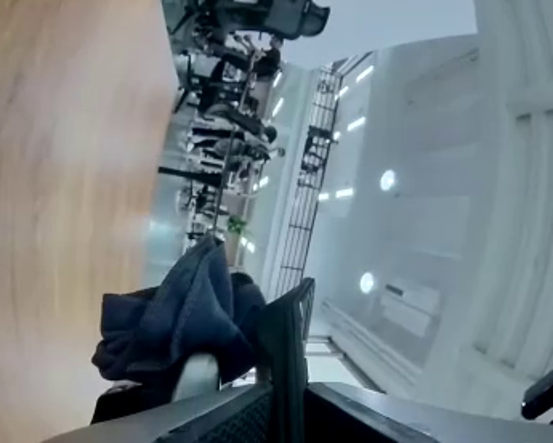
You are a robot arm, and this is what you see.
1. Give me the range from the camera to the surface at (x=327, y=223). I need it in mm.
about 6478 mm
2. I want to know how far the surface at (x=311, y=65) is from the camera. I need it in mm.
about 4935 mm
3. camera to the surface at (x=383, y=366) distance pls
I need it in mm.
about 4319 mm
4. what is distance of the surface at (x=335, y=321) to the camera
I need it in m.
about 6.13 m
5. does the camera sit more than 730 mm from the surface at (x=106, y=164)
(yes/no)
no
